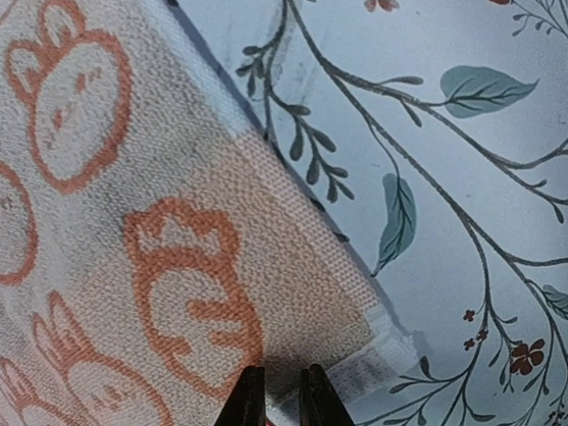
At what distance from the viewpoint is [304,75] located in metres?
0.08

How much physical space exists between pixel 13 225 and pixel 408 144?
0.13 m

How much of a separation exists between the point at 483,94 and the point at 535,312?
72 millimetres

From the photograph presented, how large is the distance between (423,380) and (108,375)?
107 millimetres

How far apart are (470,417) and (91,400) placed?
0.14m

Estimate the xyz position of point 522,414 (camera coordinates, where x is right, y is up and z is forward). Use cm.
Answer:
(9.3, -8.0, 9.8)

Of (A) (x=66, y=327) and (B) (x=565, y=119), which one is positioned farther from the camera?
(A) (x=66, y=327)

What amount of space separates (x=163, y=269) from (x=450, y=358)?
3.63 inches

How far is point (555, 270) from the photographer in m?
0.09

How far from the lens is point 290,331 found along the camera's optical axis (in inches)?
3.72

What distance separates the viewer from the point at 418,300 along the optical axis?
0.305 ft

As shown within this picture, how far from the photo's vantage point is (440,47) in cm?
8.0

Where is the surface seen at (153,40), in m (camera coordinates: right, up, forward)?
(-0.037, 0.049, 0.085)

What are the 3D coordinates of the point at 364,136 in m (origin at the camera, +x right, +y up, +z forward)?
(0.021, 0.020, 0.086)

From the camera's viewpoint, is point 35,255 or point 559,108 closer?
point 559,108

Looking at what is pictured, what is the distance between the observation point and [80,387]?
10.7cm

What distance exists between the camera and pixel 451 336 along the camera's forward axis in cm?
9.4

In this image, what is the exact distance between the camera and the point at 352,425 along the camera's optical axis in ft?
0.21

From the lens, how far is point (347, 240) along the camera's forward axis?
0.09 metres

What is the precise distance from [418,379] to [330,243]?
5.6cm
